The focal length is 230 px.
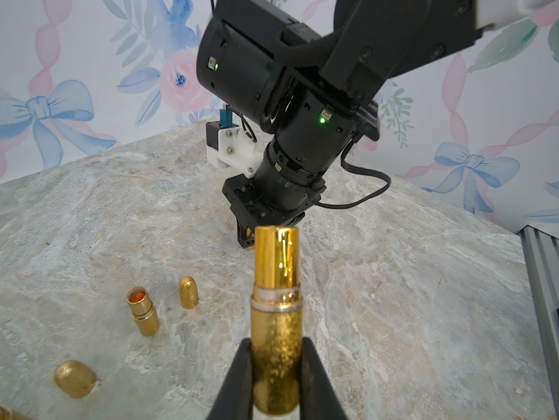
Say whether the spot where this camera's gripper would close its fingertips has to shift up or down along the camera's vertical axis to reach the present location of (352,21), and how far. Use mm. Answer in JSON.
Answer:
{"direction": "up", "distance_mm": 146}

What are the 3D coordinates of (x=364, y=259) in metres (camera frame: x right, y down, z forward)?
(0.128, 0.070, 0.356)

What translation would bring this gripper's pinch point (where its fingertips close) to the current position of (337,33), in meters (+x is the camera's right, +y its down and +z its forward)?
(0.036, -0.150, 0.047)

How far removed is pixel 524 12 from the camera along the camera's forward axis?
0.405 feet

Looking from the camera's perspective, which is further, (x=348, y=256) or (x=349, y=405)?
(x=348, y=256)

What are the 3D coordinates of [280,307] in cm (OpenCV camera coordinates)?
(0.0, 2.9, 7.4)

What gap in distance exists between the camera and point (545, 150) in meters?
0.433

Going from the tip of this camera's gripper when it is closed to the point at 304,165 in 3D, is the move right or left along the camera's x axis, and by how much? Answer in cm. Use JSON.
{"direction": "right", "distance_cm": 2.2}

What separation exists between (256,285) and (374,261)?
0.320m

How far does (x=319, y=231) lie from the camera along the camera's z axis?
14.99 inches

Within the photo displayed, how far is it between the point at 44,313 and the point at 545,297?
2.134 feet

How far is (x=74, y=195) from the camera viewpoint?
1.122 feet

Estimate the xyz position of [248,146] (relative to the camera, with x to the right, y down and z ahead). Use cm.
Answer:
(-3.4, -6.4, 25.7)

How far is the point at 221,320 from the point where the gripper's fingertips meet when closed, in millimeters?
185

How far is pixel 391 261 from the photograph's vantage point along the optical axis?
36.2cm

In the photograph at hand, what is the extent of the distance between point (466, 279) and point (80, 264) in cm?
53.0

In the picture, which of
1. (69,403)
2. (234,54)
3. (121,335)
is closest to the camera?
(234,54)

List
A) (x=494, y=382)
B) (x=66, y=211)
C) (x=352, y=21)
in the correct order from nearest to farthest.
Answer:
(x=352, y=21), (x=494, y=382), (x=66, y=211)

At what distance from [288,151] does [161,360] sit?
0.710ft

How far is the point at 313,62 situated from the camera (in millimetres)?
155

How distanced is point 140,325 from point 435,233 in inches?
18.34

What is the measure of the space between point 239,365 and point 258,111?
0.157 metres

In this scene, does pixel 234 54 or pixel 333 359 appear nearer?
pixel 234 54

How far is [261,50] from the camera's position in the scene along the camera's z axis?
0.543 feet

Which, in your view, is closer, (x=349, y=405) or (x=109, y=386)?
(x=109, y=386)

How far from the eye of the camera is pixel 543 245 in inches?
17.79

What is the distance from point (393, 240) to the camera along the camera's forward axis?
15.55 inches
